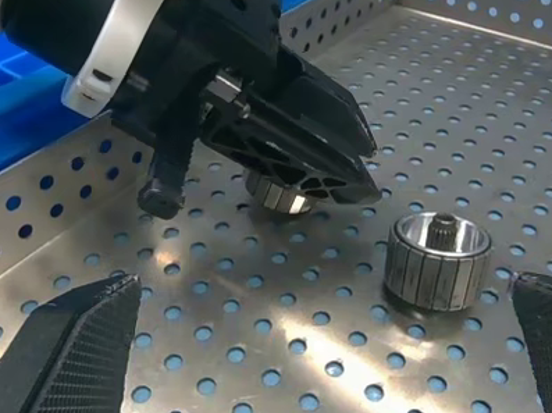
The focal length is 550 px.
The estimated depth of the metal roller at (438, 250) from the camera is 8.1 in.
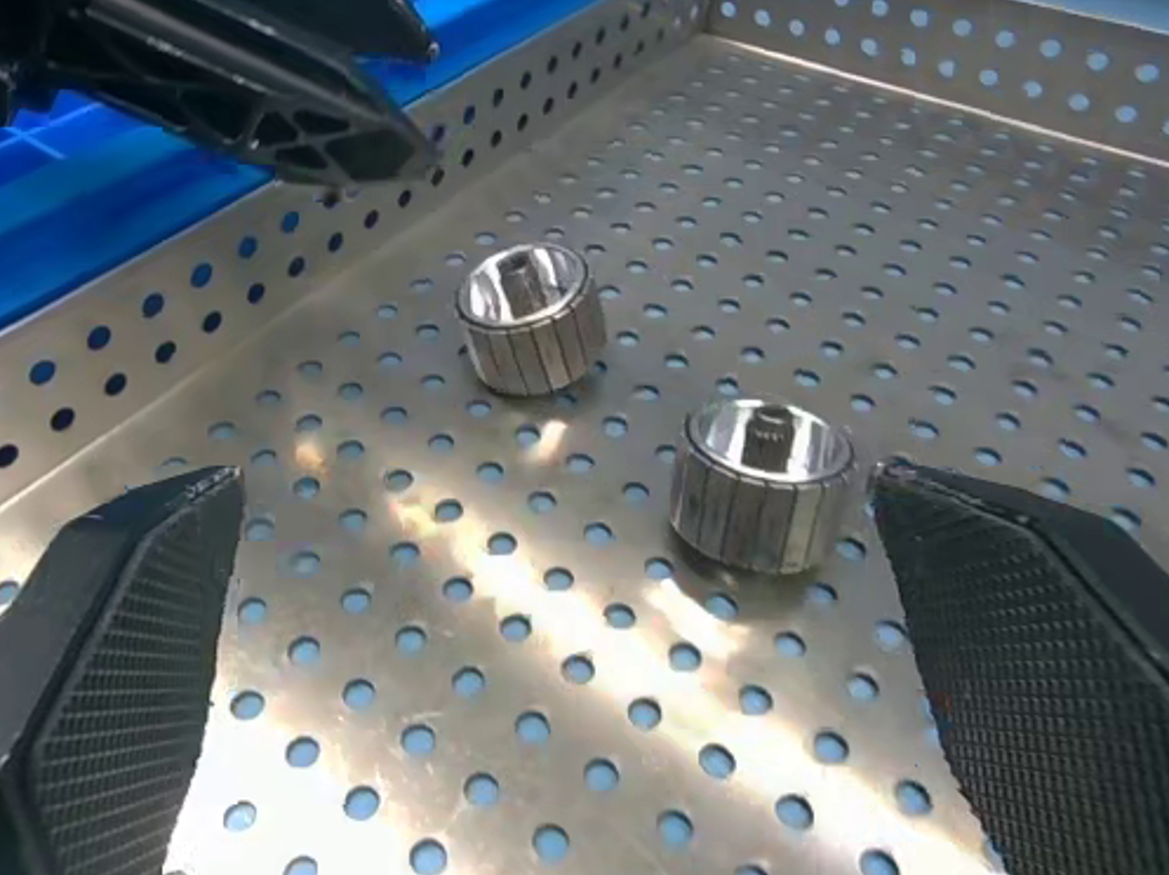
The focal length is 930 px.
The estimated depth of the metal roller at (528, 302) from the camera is 10.1 in.
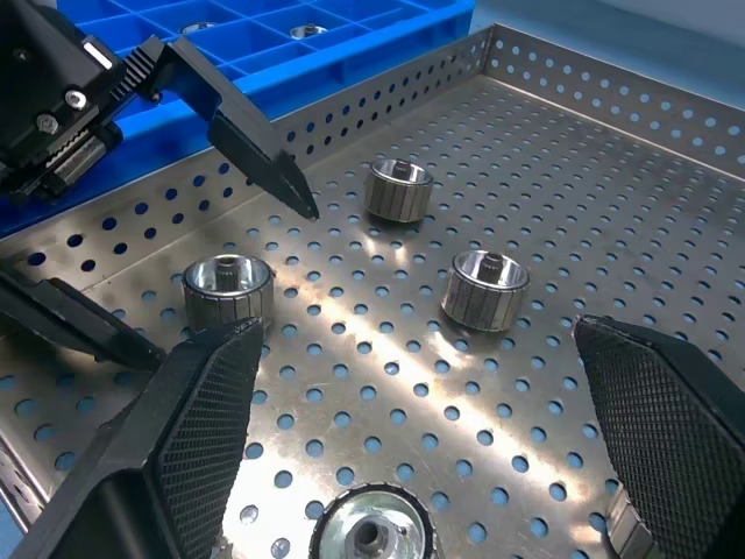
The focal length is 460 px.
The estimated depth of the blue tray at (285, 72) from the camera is 10.7 in.
